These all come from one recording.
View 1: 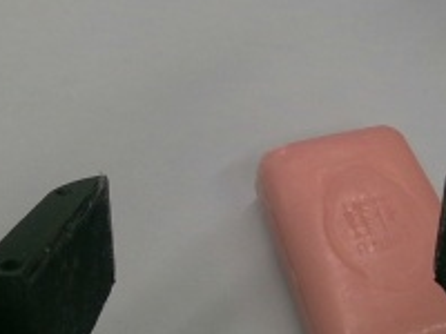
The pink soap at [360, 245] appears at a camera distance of 5.6 in.
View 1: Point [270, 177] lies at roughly 6.2 in from the camera.
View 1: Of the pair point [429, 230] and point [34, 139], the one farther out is point [34, 139].
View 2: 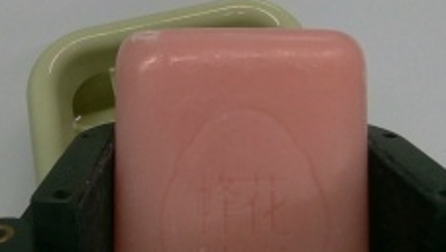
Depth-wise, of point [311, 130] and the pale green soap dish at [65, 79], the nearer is point [311, 130].
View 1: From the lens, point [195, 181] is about 7.3 in away.
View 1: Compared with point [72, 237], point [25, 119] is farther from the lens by 4.9 in.
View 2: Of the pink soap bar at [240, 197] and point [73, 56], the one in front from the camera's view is the pink soap bar at [240, 197].
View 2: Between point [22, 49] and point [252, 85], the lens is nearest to point [252, 85].
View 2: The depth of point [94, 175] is 2.9 in.
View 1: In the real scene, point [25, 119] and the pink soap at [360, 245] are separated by 5.6 in, point to point.
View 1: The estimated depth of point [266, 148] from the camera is 7.7 in.
